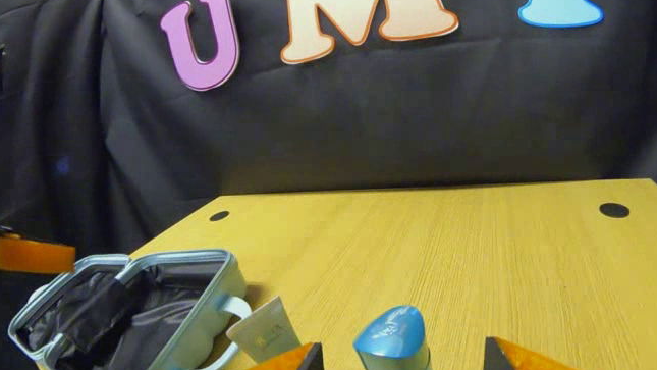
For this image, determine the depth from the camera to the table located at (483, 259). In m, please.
0.399
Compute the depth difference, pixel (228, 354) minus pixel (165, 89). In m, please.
-0.560
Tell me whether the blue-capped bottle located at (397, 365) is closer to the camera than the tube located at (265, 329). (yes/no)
yes
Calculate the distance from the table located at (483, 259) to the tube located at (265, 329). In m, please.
0.314
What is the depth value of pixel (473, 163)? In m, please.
0.620
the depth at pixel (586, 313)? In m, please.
0.244
